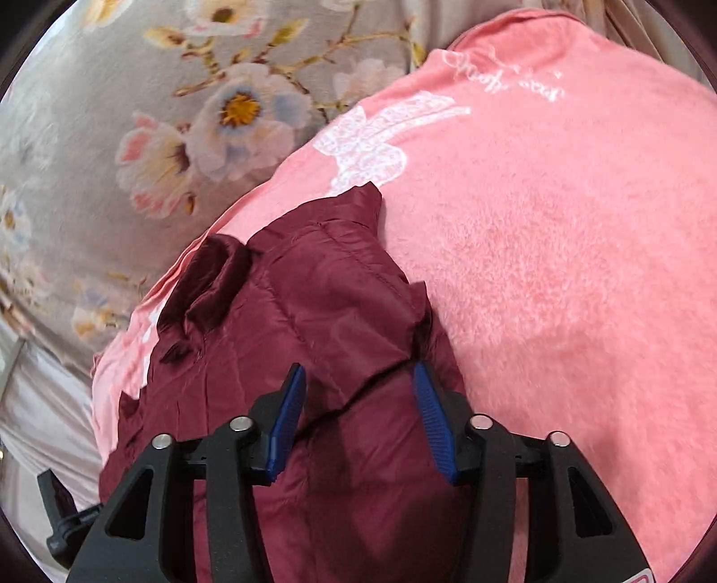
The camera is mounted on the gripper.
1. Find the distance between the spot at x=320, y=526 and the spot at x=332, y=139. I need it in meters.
0.465 m
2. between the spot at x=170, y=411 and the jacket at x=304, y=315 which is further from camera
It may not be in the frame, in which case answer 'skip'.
The spot at x=170, y=411
